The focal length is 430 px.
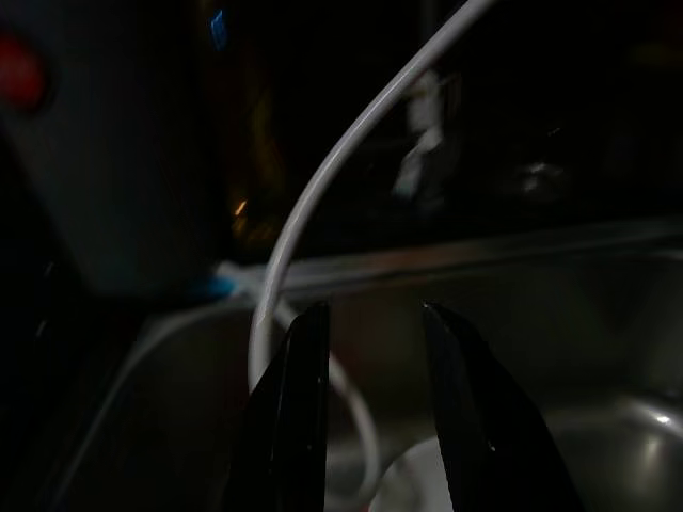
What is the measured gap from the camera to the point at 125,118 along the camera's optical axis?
0.870 feet

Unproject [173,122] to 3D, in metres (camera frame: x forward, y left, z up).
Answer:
(0.290, 0.113, 0.080)

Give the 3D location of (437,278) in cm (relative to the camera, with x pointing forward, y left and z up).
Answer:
(36.0, -8.1, -3.2)

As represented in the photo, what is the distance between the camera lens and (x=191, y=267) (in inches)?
13.10

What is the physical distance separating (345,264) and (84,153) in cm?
20.5

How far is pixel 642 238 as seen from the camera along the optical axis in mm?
354

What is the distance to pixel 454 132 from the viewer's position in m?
0.338

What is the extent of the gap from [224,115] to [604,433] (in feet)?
1.453

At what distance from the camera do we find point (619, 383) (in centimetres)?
41.1

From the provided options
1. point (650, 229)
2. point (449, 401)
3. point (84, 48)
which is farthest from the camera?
point (650, 229)

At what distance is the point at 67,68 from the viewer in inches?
9.48

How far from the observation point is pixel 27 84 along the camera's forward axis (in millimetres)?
241

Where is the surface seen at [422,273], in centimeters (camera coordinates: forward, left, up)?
(36.2, -6.9, -2.7)

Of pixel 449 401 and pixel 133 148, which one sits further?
pixel 133 148

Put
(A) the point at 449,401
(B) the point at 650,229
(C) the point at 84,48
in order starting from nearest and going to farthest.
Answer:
(A) the point at 449,401
(C) the point at 84,48
(B) the point at 650,229

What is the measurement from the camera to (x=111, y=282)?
1.020 ft

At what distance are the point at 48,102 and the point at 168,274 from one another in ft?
0.441

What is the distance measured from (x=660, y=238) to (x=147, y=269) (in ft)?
1.334

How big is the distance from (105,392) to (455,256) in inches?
11.01

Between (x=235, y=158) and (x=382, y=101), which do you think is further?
(x=235, y=158)

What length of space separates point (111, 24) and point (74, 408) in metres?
0.224

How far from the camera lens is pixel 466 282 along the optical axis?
0.363 metres

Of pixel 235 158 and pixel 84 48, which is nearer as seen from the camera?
pixel 84 48
